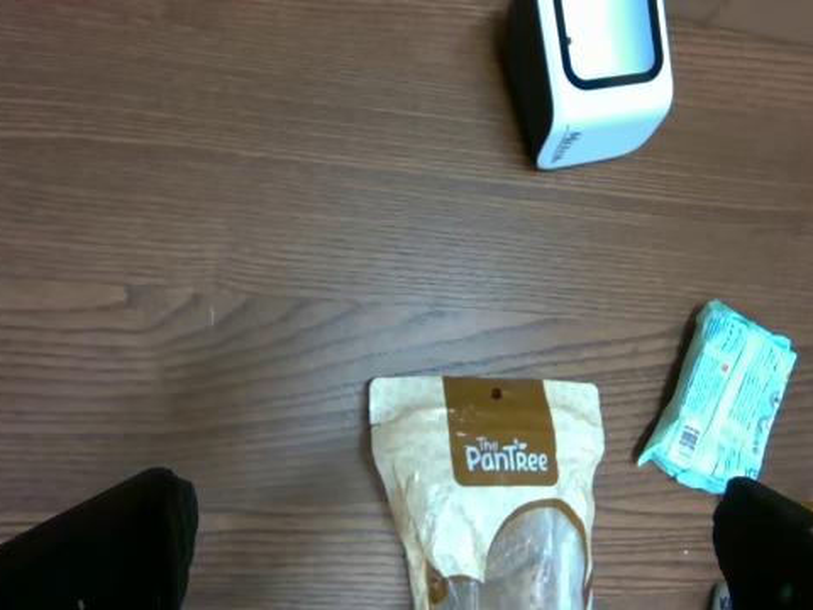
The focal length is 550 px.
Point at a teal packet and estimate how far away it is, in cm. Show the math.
Position in the image: (710, 438)
Opposite edges: (691, 485), (757, 325)
Size in the image = √((757 − 691)² + (485 − 325)²) = 173 px
True size ≈ 11.8 cm
Depth = focal length × true size ÷ size in the image = 550 × 11.8 ÷ 173 = 37.5 cm
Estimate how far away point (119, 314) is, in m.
0.311
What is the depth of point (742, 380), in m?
0.369
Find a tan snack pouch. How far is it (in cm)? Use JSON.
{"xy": [488, 443], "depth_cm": 31.5}
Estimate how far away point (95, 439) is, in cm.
29.7
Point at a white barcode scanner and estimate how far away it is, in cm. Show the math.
Position in the image: (586, 44)
Opposite edges: (510, 84), (671, 84)
Size in the image = 671 − 510 = 161 px
True size ≈ 10.6 cm
Depth = focal length × true size ÷ size in the image = 550 × 10.6 ÷ 161 = 36.2 cm
